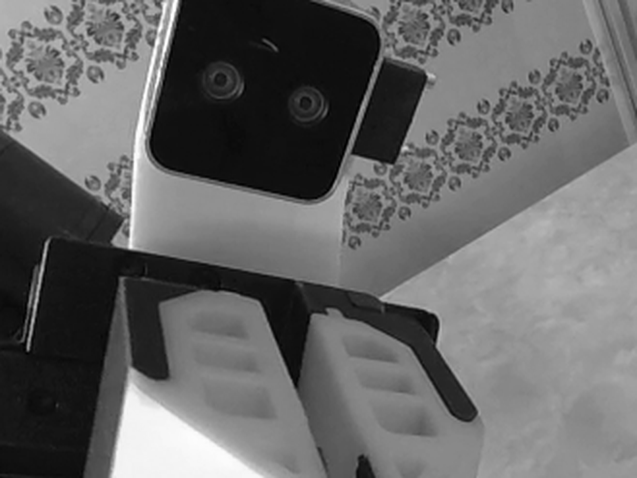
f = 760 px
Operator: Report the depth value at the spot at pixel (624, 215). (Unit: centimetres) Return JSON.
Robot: {"value_cm": 66.2}
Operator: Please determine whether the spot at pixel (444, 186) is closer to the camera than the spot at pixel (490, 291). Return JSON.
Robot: {"value": false}
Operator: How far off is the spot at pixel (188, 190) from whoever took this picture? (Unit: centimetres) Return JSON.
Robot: {"value_cm": 16.6}
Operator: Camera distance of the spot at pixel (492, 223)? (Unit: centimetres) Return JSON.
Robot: {"value_cm": 80.4}
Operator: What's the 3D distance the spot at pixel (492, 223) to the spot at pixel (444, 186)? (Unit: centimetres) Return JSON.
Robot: {"value_cm": 6.8}
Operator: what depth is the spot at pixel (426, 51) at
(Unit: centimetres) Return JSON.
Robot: {"value_cm": 73.3}
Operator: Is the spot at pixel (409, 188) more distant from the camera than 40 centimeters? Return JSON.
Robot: {"value": true}
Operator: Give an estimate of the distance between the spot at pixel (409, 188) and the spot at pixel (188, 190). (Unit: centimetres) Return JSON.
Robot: {"value_cm": 62.9}
